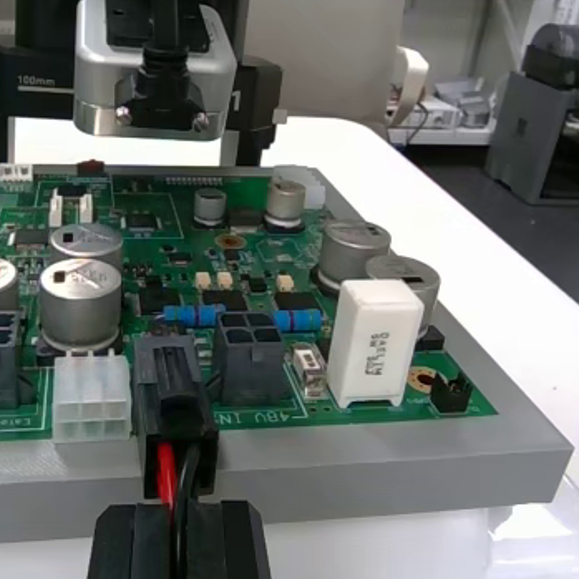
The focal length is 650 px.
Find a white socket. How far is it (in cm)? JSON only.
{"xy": [95, 397], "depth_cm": 11.7}
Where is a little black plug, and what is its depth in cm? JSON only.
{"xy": [171, 397], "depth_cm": 11.5}
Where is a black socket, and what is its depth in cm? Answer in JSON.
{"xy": [248, 339], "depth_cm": 13.1}
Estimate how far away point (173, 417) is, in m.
0.113
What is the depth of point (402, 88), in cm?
163.6
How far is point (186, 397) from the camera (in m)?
0.115
